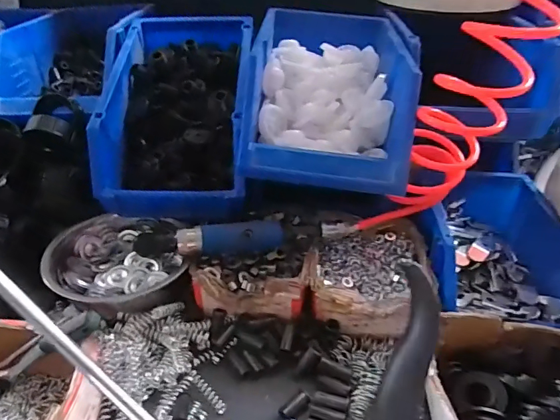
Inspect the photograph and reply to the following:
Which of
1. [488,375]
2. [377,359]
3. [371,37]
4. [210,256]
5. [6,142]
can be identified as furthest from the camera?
[371,37]

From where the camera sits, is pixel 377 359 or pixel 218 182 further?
pixel 218 182

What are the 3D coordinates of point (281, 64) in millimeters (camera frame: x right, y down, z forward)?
(1, -211, 622)

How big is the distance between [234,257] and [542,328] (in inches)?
12.87

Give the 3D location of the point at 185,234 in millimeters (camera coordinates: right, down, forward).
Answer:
(-111, 29, 492)

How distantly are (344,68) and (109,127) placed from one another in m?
0.349

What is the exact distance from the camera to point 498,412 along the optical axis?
38.3cm

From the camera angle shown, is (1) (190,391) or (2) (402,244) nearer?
(1) (190,391)

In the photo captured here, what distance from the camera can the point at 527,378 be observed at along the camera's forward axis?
1.386ft

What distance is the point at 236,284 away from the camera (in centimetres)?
50.0

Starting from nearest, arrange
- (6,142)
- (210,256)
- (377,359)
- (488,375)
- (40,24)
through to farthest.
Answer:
(488,375) < (377,359) < (210,256) < (6,142) < (40,24)

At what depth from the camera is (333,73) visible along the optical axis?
2.045 feet

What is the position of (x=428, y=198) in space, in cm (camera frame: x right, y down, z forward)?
(18.7, -1.5, 55.5)

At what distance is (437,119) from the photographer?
1.647ft

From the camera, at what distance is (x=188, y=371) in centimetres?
44.9

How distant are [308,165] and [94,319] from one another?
11.40 inches

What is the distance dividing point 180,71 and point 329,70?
0.228m

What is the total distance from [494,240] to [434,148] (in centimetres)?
16.1

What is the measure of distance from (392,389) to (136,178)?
46.8 centimetres

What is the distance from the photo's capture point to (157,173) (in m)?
0.586

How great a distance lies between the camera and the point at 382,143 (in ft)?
1.913

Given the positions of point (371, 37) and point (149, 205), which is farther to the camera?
point (371, 37)

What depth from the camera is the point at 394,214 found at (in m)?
0.565
